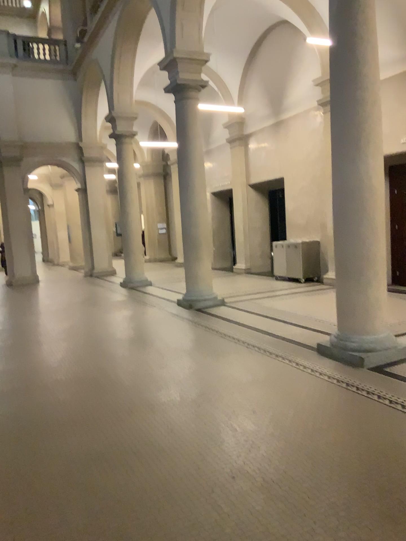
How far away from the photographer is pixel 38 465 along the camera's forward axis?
3.06 m

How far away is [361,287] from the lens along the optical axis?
15.9 feet

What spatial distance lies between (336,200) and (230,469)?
121 inches

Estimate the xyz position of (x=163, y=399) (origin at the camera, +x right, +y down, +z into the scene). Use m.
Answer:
(-0.35, 1.21, 4.04)

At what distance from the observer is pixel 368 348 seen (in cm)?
473

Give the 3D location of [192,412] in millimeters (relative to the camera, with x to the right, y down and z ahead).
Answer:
(-81, 1230, 3746)

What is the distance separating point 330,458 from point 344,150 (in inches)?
123

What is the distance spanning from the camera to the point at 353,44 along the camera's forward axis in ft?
15.1

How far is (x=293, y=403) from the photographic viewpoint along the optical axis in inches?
150

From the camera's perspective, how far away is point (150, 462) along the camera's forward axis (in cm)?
299

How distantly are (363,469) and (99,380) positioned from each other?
2.75 metres

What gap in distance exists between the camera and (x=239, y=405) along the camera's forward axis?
3828 millimetres

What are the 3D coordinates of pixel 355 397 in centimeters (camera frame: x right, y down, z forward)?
(132, 114, 387)

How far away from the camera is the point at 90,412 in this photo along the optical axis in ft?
12.7

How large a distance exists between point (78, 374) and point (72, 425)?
3.99 ft

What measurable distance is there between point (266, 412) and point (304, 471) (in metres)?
0.90

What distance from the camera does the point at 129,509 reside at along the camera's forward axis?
8.27 feet
